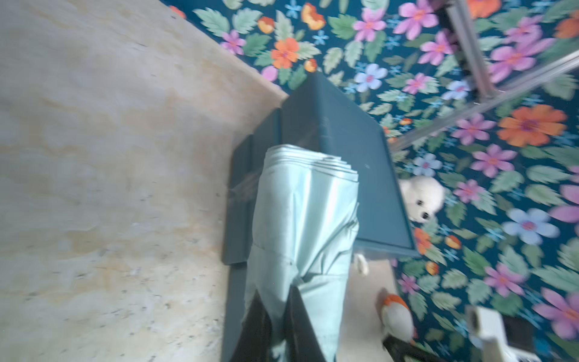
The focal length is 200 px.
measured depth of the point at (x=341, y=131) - 25 cm
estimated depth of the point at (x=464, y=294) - 61 cm
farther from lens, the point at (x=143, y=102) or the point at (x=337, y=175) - The point at (x=143, y=102)
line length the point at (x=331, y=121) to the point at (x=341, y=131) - 2 cm
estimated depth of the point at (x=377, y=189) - 26 cm
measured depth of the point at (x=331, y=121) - 24 cm
